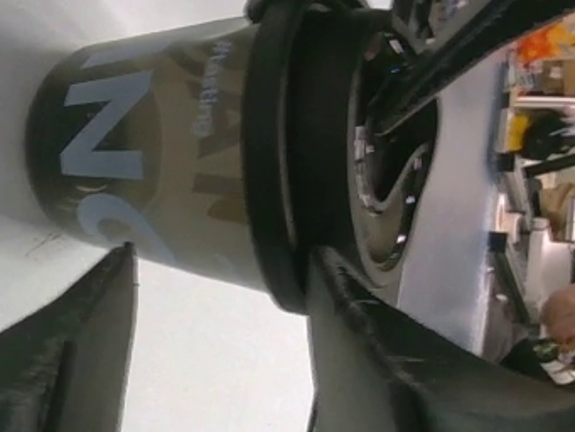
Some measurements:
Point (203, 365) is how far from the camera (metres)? 0.296 m
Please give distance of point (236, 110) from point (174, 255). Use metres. 0.052 m
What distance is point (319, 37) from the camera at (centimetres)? 14.9 cm
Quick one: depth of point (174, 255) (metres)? 0.180 m
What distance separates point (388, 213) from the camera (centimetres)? 17.3 cm
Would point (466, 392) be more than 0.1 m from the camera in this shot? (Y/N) N
